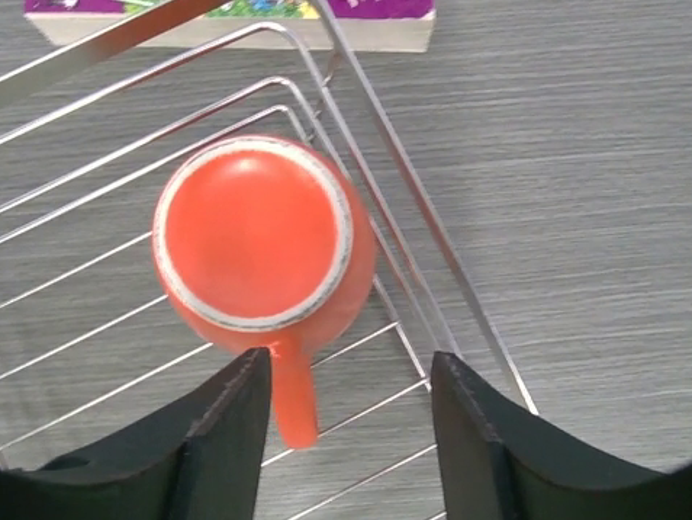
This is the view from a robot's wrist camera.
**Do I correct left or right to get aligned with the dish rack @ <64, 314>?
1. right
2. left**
2

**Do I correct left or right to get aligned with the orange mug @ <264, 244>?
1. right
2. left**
2

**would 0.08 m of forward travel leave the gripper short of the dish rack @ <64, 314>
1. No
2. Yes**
2

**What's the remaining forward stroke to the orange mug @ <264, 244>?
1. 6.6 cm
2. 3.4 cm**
2

